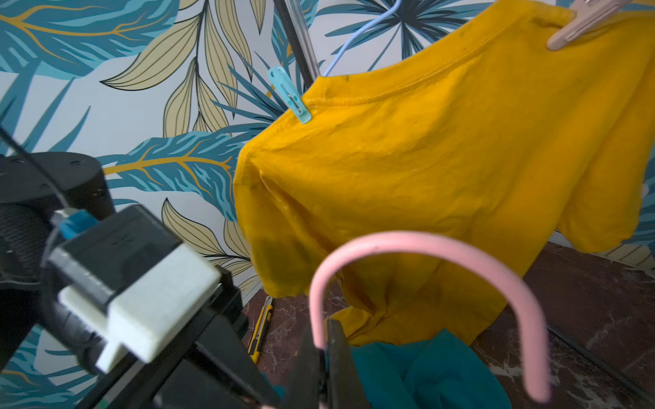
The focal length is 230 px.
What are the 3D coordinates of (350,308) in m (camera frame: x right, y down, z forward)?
(0.068, 0.234, 0.537)

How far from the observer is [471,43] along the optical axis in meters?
0.189

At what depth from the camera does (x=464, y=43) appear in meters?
0.190

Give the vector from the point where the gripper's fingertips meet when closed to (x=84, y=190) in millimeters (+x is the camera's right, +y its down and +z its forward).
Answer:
(-139, -57, 38)

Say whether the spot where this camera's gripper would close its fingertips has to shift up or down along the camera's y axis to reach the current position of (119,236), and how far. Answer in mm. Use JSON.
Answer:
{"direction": "up", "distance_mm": 39}

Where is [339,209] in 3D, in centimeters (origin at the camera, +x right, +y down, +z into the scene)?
(2.3, 0.9, 29.8)

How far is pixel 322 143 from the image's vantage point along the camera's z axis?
244 millimetres

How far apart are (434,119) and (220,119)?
1.729 feet

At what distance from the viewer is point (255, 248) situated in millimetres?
331

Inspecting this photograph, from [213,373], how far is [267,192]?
187mm

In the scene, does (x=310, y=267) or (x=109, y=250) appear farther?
(x=310, y=267)

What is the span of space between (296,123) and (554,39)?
8.94 inches

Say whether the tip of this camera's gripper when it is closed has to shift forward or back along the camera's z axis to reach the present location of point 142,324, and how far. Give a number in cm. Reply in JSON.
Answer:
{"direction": "back", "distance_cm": 1.9}

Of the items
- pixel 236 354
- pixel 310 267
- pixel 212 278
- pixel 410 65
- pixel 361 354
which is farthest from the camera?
pixel 361 354

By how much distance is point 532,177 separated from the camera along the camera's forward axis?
0.280 metres

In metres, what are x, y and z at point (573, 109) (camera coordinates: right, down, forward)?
(0.247, -0.084, 0.225)

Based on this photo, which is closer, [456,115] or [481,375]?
[456,115]

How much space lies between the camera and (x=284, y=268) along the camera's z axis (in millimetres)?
357

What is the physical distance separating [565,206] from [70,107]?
776 mm

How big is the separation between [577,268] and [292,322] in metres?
0.628

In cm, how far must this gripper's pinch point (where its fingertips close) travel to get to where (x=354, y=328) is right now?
46.9

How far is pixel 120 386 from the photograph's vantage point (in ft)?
0.378

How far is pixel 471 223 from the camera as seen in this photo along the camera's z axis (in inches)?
13.46

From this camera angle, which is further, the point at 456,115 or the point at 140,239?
the point at 456,115

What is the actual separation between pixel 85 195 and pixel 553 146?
0.412 m

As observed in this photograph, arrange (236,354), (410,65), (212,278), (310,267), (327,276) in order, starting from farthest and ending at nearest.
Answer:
(310,267) → (410,65) → (236,354) → (212,278) → (327,276)

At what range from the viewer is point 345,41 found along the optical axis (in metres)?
0.595
